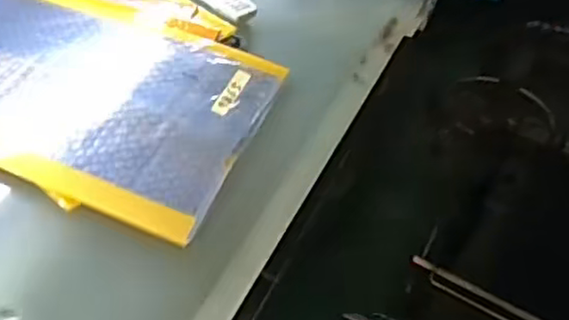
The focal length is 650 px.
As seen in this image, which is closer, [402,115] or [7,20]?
[7,20]

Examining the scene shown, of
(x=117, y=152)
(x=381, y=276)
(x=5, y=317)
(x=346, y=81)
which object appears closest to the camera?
(x=5, y=317)

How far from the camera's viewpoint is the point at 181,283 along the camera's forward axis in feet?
2.211

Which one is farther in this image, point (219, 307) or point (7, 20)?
point (7, 20)

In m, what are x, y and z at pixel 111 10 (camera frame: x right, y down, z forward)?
(-0.287, -0.249, 1.031)

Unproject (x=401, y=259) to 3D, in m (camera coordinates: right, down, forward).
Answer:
(0.253, 0.222, 1.593)

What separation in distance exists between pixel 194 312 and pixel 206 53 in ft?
1.376

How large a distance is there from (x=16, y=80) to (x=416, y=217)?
1.079 metres

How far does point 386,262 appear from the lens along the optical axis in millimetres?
1593

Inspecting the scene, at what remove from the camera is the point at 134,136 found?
2.583ft

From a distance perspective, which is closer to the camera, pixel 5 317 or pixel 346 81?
pixel 5 317

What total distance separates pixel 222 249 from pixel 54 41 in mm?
455

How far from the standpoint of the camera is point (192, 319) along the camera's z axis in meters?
0.648

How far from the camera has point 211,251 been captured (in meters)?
0.702

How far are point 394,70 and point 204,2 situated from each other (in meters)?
0.606

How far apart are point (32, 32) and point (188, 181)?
1.312 feet

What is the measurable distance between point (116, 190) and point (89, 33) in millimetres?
356

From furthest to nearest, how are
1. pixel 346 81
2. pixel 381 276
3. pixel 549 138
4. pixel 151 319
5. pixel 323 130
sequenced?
pixel 549 138 > pixel 381 276 > pixel 346 81 > pixel 323 130 > pixel 151 319

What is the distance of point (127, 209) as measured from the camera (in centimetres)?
71.3

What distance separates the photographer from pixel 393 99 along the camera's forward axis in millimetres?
1575

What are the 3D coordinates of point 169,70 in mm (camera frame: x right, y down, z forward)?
(-163, -126, 898)

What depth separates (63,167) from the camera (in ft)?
2.407

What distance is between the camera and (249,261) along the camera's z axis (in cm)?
70.3
